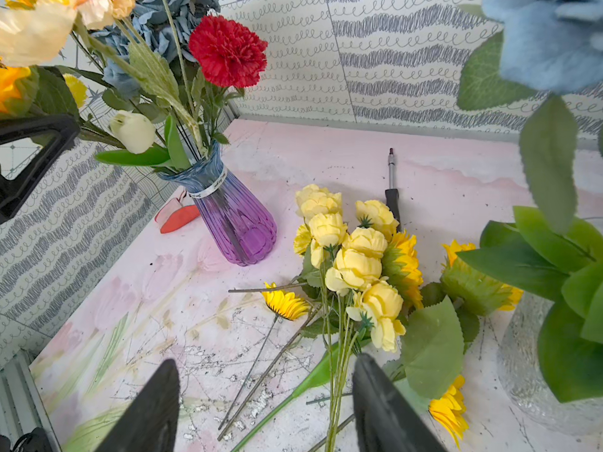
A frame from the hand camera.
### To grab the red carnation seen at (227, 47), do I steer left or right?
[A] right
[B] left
[B]

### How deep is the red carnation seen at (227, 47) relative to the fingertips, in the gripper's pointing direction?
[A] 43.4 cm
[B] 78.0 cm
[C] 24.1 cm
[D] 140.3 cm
[C]

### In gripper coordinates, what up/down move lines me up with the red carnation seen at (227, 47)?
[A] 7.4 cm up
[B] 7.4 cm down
[A]

